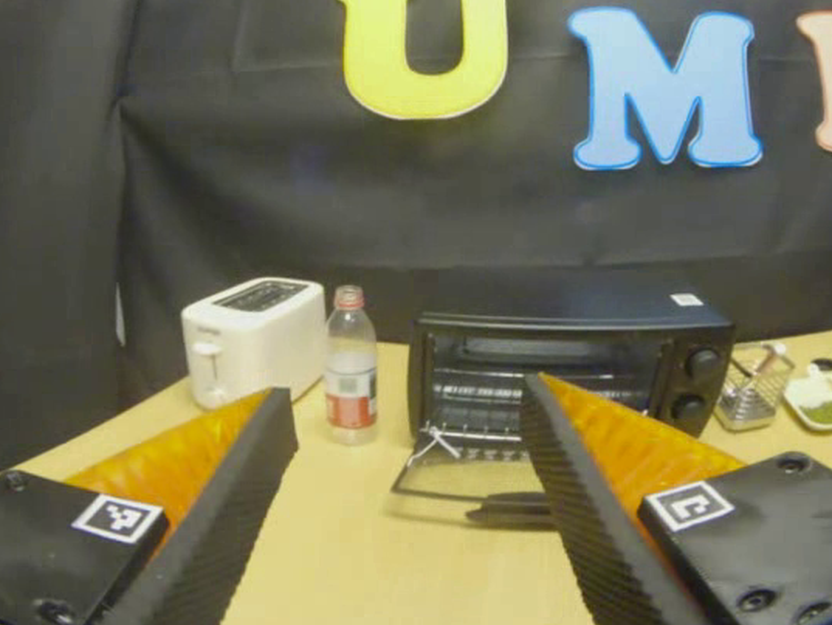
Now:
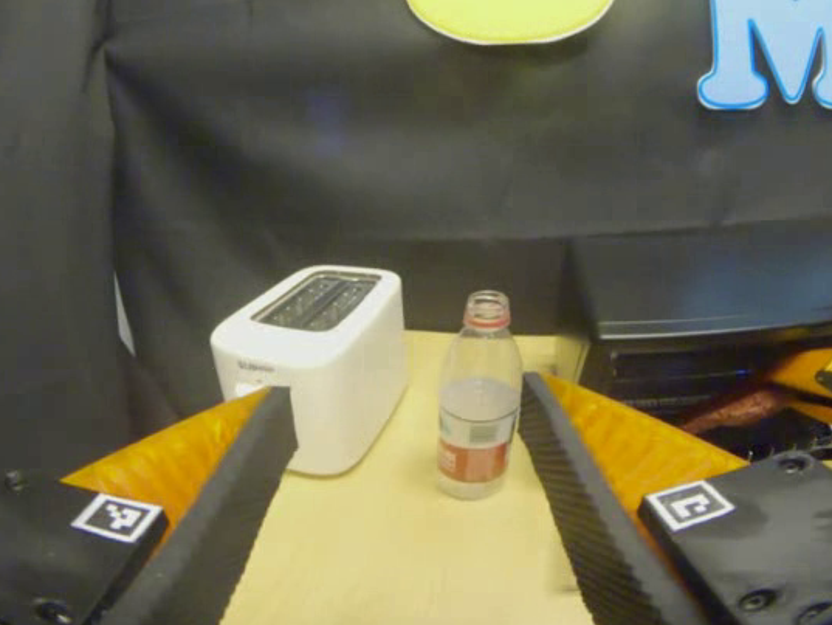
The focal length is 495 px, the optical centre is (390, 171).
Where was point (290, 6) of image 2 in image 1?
[261, 81]
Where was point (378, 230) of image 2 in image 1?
[318, 256]
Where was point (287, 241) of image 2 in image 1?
[251, 261]
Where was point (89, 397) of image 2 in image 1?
[85, 374]
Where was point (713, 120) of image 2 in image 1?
[591, 178]
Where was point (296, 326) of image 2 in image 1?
[239, 308]
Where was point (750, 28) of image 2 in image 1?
[626, 101]
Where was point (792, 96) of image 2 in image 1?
[666, 158]
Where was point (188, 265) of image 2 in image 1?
[174, 275]
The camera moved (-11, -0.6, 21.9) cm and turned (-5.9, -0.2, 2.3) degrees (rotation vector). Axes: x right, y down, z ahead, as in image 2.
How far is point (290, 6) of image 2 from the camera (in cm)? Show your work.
Same point in image 1: (261, 81)
Lens distortion: too large to triangulate
Estimated depth: about 70.1 cm
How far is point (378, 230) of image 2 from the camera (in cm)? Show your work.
Same point in image 1: (318, 256)
Lens distortion: too large to triangulate
Estimated depth: about 72.0 cm
